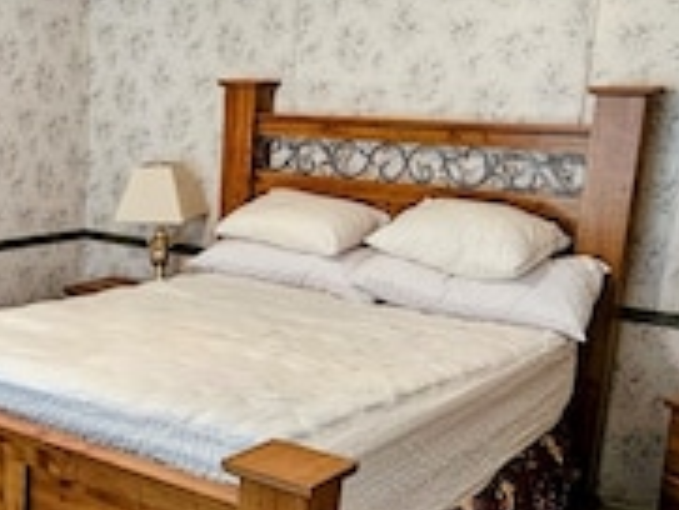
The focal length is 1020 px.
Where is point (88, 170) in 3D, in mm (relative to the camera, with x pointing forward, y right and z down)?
(4938, -1250, -423)

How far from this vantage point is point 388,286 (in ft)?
12.3

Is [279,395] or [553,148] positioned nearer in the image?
[279,395]

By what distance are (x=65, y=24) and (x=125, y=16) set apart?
0.93 feet

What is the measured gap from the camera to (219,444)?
2.15m

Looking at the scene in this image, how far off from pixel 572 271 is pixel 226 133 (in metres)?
1.58

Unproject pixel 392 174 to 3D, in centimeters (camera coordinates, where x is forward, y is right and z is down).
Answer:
(422, 17, -31)

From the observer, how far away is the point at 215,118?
457 cm

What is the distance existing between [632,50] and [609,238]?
24.3 inches

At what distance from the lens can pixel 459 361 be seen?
2947 millimetres

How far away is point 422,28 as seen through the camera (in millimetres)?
4078

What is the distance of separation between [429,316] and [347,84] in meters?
1.17

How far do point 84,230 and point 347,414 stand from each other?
2932 millimetres

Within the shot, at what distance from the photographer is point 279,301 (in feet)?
11.9

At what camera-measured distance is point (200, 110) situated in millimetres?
4601

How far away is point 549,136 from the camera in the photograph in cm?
383

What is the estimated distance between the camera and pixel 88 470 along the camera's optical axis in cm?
220

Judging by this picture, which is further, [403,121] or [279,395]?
[403,121]

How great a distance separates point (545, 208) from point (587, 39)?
0.58 meters

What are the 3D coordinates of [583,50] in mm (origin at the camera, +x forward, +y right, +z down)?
(3806, 769, -681)
